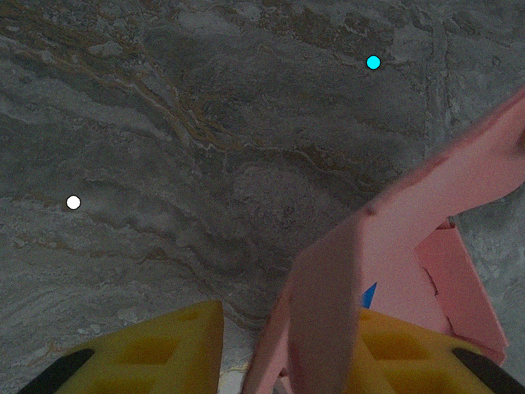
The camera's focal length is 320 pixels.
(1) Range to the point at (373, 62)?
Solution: about 253 mm
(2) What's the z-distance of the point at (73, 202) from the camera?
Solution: about 162 mm
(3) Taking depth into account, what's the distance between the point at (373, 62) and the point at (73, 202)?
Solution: about 231 mm
